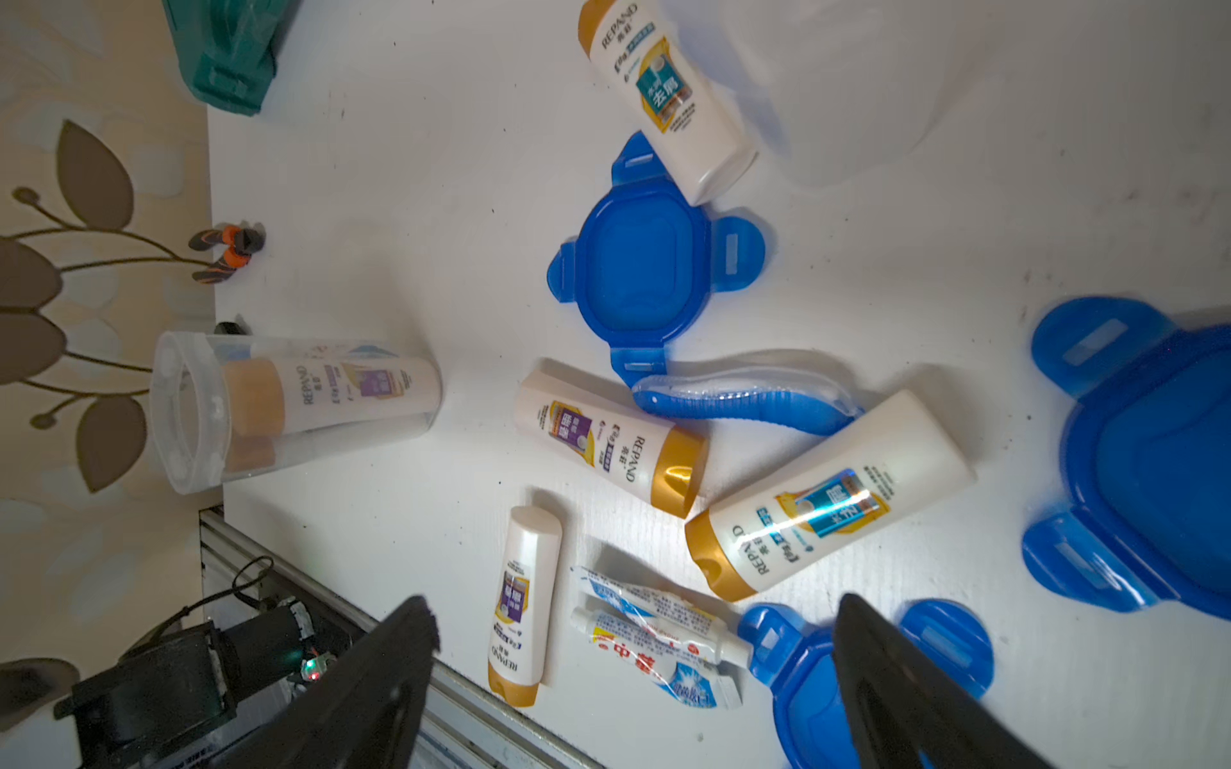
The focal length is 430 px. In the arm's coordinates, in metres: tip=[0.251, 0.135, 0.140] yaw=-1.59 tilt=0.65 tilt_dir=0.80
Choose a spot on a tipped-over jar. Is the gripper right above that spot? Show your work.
Tipped-over jar: pixel (294, 407)
Where the gripper would land: (751, 487)
Error right in the picture ≈ -0.247 m
Error up in the picture ≈ 0.026 m
Picture right, in the arm's axes = (cos(yaw), sin(yaw)) = (cos(-1.59), sin(-1.59)) = (-0.019, -1.000)
Picture up, in the arm's axes = (-sin(yaw), cos(yaw)) = (1.000, -0.019)
Move = error right × picture right + error up × picture up = -0.247 × (-0.019, -1.000) + 0.026 × (1.000, -0.019) = (0.031, 0.247) m
Target = tip + move = (0.251, 0.135) + (0.031, 0.247) = (0.282, 0.382) m
Distance to move = √(0.031² + 0.247²) = 0.249 m
Lined up (within 0.02 m)? 0.249 ≥ 0.02, so no
